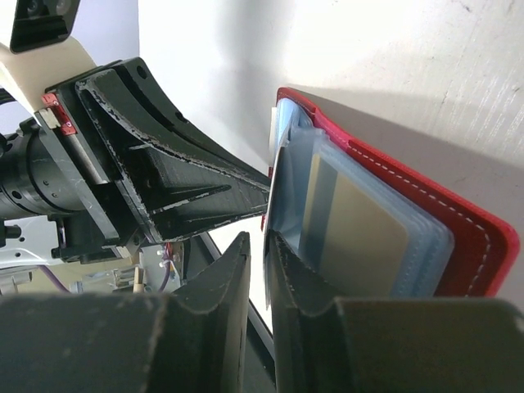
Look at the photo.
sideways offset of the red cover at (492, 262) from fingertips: 59 mm to the right
